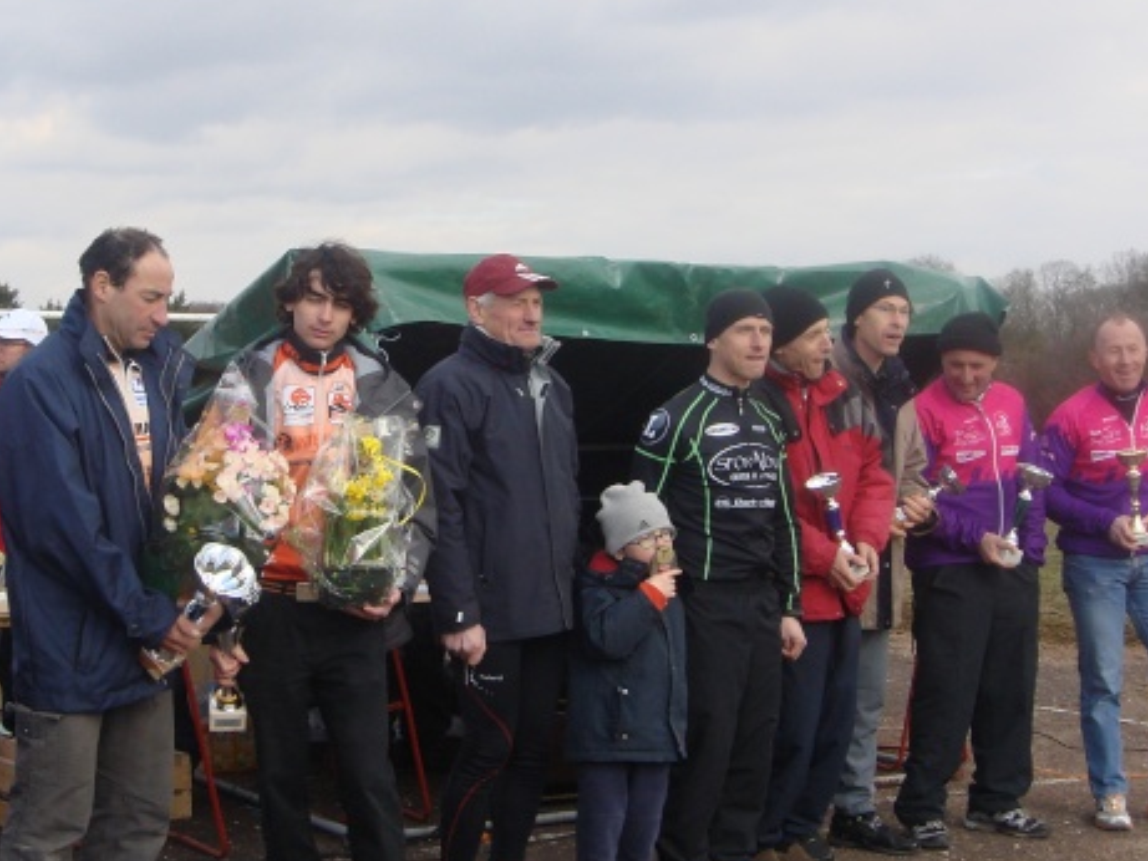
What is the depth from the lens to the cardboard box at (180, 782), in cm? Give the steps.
Opposite edges: (181, 750), (181, 821)
Actual span across the view ~ 27.3 cm
Span in pixels = 821 - 750 = 71 px
Focal length ~ 1690 px
Depth = focal length * actual span / span in pixels = 1690 * 27.3 / 71 = 649.8 cm
